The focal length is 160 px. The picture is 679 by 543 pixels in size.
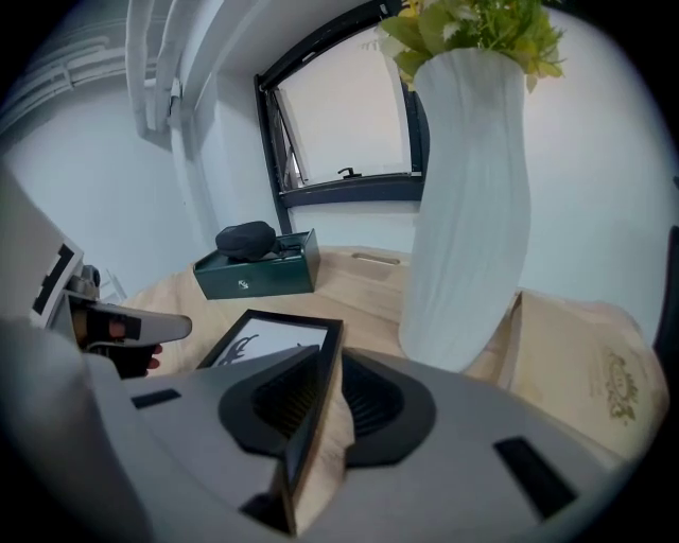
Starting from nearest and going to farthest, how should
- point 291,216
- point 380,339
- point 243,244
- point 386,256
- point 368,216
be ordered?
point 380,339 → point 243,244 → point 386,256 → point 368,216 → point 291,216

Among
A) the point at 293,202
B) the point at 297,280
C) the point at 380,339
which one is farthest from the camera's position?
the point at 293,202

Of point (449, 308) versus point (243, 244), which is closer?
point (449, 308)

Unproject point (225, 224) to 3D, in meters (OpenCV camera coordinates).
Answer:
(-0.846, -0.373, 1.092)

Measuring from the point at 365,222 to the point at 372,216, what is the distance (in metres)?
0.050

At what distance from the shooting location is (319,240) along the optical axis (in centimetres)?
100.6

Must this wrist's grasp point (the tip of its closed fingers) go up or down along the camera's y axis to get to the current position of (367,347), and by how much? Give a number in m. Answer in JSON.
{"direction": "down", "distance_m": 0.030}

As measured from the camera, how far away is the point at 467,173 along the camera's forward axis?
0.062 m

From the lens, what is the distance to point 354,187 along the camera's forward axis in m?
0.646

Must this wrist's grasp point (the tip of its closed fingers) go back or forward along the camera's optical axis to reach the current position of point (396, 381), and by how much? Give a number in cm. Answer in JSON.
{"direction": "back", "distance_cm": 4.3}

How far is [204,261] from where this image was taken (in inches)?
11.24

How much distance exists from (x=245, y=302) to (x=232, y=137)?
980 mm

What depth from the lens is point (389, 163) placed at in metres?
0.656

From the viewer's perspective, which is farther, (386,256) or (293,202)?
(293,202)

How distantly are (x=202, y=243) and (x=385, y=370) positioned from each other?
162.7 centimetres

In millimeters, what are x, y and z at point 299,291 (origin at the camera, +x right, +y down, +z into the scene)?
(-57, 33, 268)

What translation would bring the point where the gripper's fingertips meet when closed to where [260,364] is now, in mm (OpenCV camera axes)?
(-30, -6, -35)

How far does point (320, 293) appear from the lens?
0.875ft

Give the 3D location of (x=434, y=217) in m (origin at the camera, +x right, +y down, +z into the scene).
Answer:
(0.063, -0.034, 0.087)

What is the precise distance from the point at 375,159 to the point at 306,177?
0.514 meters

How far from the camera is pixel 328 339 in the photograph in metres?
0.167

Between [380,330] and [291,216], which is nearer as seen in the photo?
[380,330]

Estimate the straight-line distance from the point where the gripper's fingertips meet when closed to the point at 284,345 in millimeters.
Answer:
82

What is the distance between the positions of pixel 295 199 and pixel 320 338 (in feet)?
3.040

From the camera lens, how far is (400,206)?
1.981 ft

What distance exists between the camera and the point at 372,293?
0.246 meters

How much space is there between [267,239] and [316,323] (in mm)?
141
